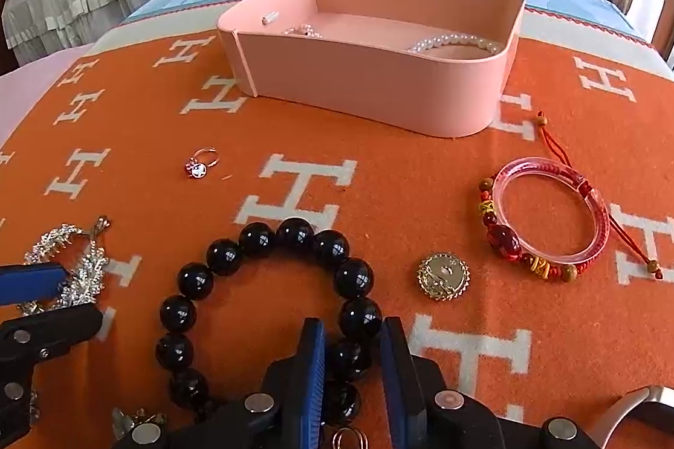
(1) Estimate depth: the pink tray. I need it in inches.
Solution: Approximately 10.4 inches
(2) The gold coin charm less wide than 1.2 inches?
Solution: Yes
(3) camera to the gold coin charm distance pls
I need it in inches.
Solution: Approximately 5.3 inches
